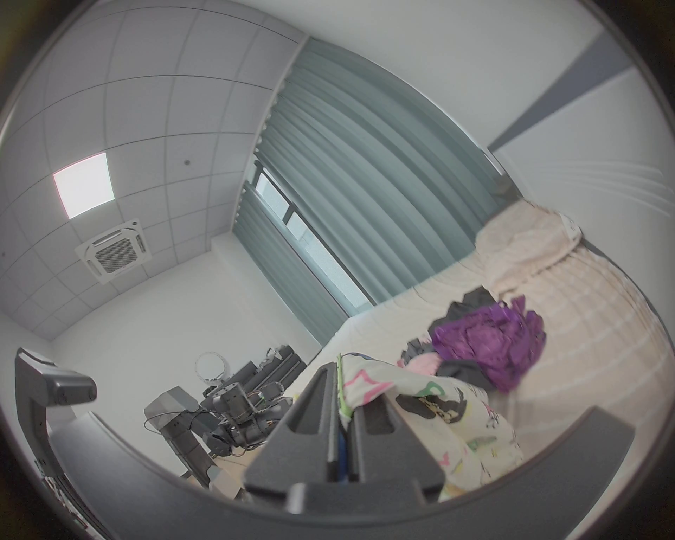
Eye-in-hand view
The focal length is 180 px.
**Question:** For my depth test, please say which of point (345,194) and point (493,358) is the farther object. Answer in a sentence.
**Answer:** Point (345,194) is further.

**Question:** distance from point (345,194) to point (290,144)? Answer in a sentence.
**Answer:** I get 0.92 m.

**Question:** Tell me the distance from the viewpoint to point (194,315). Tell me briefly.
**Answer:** Close to 2.56 m.

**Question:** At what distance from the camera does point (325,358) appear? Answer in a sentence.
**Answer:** I'd estimate 1.44 m.

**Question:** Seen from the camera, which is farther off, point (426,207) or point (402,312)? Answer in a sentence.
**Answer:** Point (426,207) is deeper.

